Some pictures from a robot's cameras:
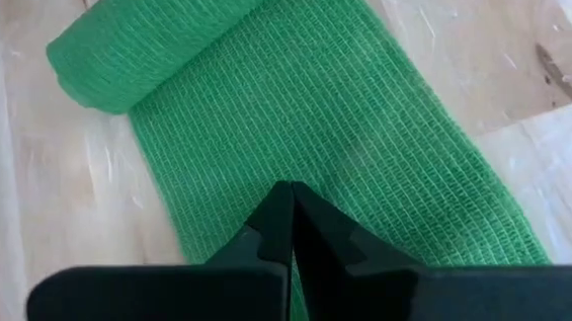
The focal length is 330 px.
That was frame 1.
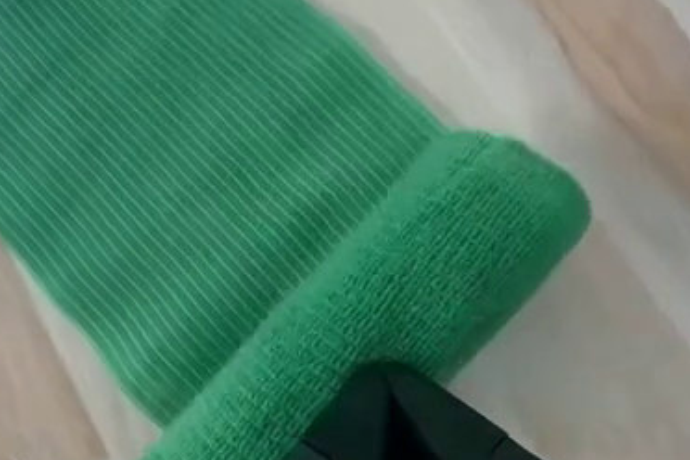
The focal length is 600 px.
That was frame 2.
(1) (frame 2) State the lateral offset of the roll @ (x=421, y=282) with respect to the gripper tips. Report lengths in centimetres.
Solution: 0.6 cm to the right to line up with the roll @ (x=421, y=282).
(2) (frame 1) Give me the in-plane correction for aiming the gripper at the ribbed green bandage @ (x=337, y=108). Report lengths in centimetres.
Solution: About 1.4 cm to the right and 2.7 cm up.
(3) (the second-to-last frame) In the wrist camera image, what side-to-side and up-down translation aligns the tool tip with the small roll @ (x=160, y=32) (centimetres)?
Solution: Approximately 4.4 cm to the left and 5.1 cm up.
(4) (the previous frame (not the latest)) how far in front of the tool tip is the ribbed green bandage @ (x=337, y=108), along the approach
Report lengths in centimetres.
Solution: About 0.9 cm.
